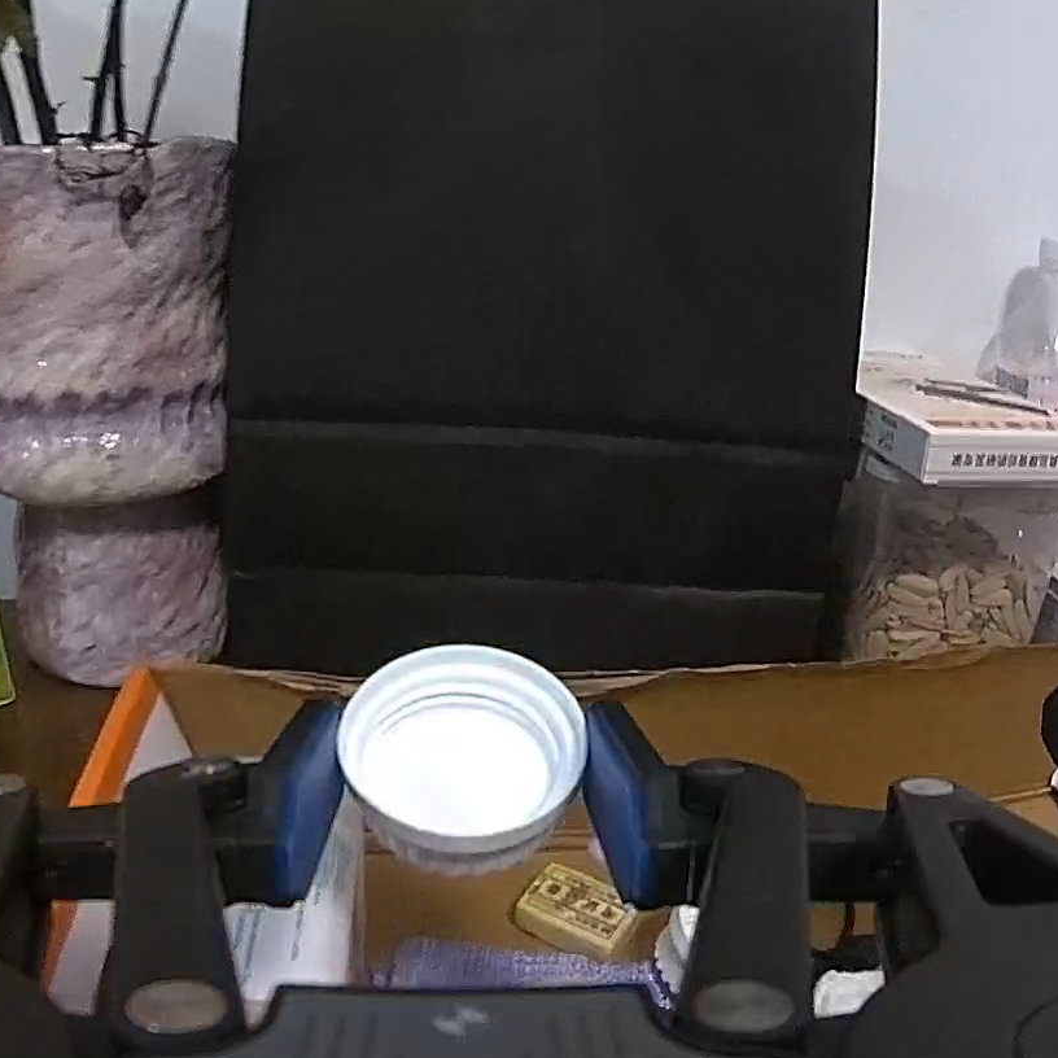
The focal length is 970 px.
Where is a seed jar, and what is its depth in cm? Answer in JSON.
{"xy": [949, 560], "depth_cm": 38.7}
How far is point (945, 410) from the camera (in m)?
0.352
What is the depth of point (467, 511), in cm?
38.9
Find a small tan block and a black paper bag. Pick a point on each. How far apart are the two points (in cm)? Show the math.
Small tan block: at (576, 904), depth: about 25.7 cm
Black paper bag: at (554, 314), depth: about 36.7 cm
Gap in the image plane: about 18.7 cm
Depth gap = 36.7 - 25.7 = 11.0 cm
Total distance = sqrt(gap in the image plane^2 + depth gap^2) = sqrt(18.7^2 + 11.0^2) = 21.7 cm
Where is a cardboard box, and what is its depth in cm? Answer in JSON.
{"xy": [787, 709], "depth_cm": 27.0}
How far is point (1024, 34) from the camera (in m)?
0.418
